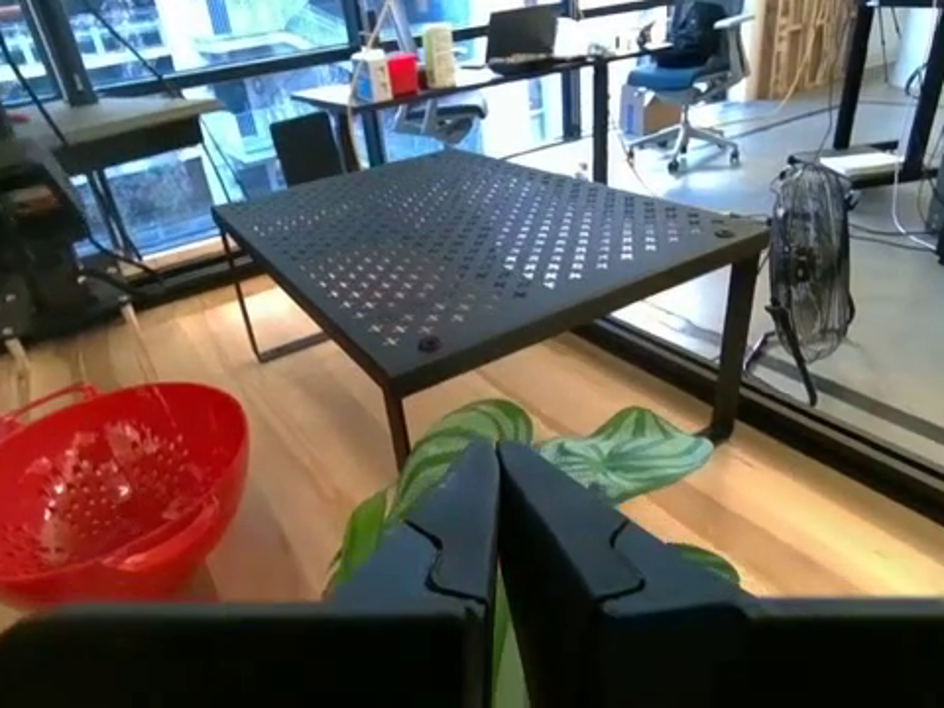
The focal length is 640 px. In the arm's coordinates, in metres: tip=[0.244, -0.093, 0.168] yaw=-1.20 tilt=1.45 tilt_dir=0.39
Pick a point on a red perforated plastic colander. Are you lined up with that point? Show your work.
Red perforated plastic colander: pixel (79, 488)
Where the gripper would land if lowered straight down: below the image
Offset right in the image: about -0.232 m
Offset up in the image: about 0.185 m
Image right, in the arm's axes = (cos(yaw), sin(yaw)) = (cos(-1.20), sin(-1.20)) = (0.362, -0.932)
Image up, in the arm's axes = (-sin(yaw), cos(yaw)) = (0.932, 0.362)
Move = offset right * image right + offset up * image up = -0.232 * (0.362, -0.932) + 0.185 * (0.932, 0.362) = (0.088, 0.283) m
New position = tip + move = (0.244, -0.093) + (0.088, 0.283) = (0.332, 0.190) m
Length of the move = sqrt(0.088^2 + 0.283^2) = 0.296 m
Lined up (within 0.02 m)? 0.296 >= 0.02, so no
